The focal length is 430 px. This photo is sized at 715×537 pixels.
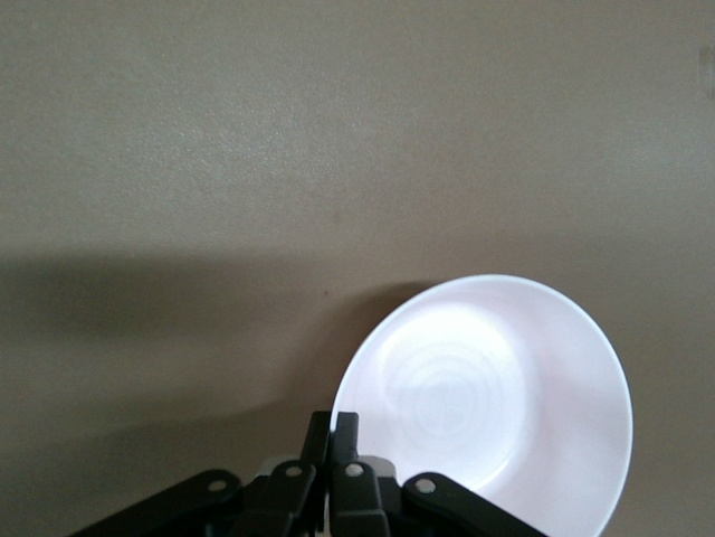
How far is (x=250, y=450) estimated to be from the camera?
178mm

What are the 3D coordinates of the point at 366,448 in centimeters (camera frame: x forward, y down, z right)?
(18.2, 7.4, 0.3)

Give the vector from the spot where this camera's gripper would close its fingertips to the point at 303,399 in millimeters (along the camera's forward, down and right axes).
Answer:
(19, -9, -14)

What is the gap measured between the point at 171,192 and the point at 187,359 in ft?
0.206

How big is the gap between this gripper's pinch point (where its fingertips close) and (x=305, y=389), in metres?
0.026

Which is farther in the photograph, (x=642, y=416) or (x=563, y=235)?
(x=642, y=416)

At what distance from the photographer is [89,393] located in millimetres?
155

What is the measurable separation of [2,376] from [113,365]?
0.033 m

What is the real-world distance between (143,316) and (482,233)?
0.148 meters

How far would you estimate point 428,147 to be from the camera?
0.188 metres

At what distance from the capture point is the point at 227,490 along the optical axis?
0.352ft

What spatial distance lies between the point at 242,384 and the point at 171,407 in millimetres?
28

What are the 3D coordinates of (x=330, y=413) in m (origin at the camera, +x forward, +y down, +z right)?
(0.158, 0.051, -0.011)

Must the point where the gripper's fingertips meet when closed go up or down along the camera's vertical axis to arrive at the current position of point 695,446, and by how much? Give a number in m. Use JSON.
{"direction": "down", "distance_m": 0.050}

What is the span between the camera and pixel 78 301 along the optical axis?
0.151m

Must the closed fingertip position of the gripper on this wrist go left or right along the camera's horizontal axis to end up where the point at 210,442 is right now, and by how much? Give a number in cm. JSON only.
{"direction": "left", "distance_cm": 5.0}

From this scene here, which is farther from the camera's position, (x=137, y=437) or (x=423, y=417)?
(x=423, y=417)

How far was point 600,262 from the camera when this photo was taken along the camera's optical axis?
0.230 m

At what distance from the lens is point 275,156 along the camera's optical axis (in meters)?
0.167

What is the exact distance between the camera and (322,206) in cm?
17.5

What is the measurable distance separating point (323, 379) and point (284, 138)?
100 mm

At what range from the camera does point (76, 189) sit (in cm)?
14.6

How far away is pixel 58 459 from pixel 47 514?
0.81 inches

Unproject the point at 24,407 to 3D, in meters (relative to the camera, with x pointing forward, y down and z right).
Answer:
(0.148, 0.046, -0.116)

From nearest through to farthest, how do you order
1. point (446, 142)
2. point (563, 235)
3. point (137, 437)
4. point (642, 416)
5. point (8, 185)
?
point (8, 185)
point (137, 437)
point (446, 142)
point (563, 235)
point (642, 416)

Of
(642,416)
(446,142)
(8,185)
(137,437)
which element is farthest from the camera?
(642,416)

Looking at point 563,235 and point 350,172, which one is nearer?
point 350,172
